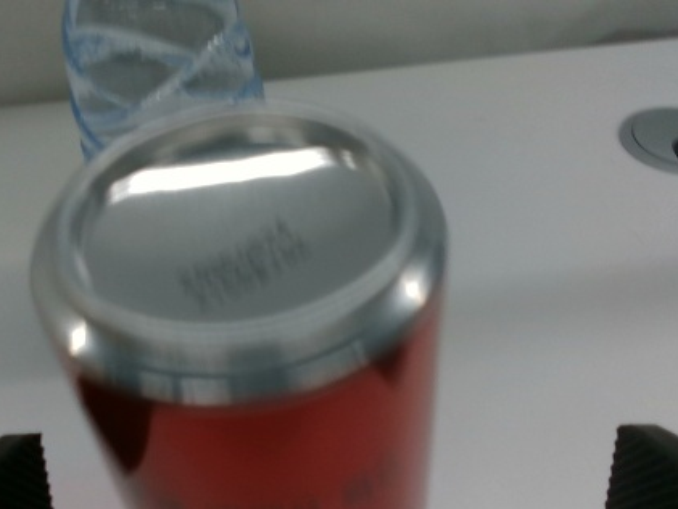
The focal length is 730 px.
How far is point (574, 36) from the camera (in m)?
0.463
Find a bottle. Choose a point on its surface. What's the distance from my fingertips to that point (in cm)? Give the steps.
Where the fingertips would meet: pixel (341, 485), depth ≈ 11.9 cm
Bottle: pixel (160, 58), depth ≈ 22.5 cm
Ahead = object depth − fingertip depth = 22.5 − 11.9 = 10.6 cm
Right of the fingertips ≈ -5.0 cm
Down from the fingertips ≈ -10.3 cm
Straight-line distance = √(ahead² + right² + down²) = √(10.6² + (-5.0)² + (-10.3)²) = 15.6 cm
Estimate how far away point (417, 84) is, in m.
0.415
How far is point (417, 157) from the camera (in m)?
0.362
